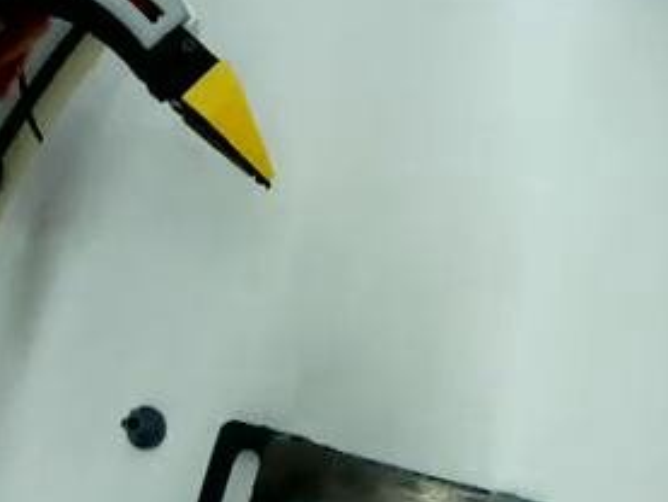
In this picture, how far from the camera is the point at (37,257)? 0.244 meters
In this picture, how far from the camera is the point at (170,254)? 0.234 meters
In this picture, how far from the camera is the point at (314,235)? 0.231 meters
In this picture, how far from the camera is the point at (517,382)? 0.193 meters
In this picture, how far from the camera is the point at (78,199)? 0.257 meters
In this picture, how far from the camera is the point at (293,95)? 0.271 meters
